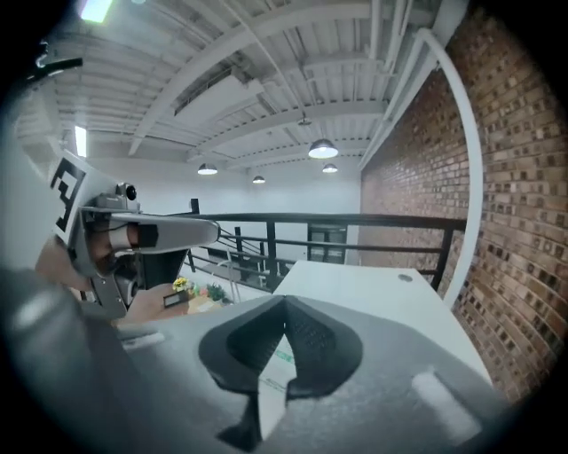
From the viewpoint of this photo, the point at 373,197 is 3.43 m away.
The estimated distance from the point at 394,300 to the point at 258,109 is 3.37 m.
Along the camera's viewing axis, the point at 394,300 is 0.34 m out.
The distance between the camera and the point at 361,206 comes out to 5.18 m.
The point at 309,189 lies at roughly 6.21 m from the camera.
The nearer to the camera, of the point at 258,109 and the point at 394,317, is the point at 394,317.
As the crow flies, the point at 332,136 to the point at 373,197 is 2.21 m.
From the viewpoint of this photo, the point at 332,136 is 3.56 m away.
